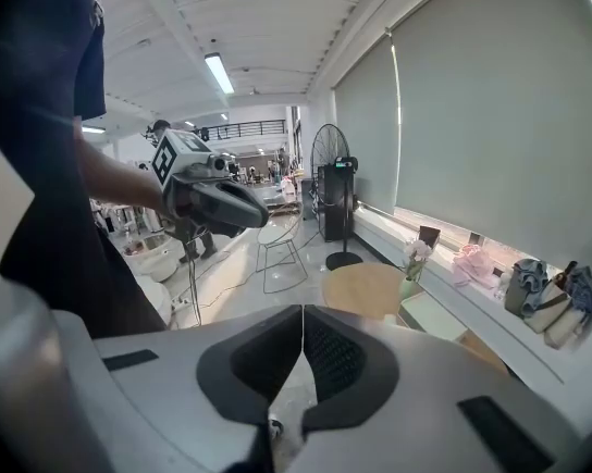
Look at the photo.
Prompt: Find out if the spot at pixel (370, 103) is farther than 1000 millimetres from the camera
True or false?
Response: True.

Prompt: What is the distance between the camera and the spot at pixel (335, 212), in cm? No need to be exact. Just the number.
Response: 221

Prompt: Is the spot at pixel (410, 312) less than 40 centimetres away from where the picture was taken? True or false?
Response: False.

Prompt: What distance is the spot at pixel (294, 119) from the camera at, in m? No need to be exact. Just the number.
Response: 4.06

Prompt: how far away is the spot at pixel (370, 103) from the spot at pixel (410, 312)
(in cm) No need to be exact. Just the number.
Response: 234

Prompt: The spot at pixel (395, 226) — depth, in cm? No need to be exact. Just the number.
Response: 168

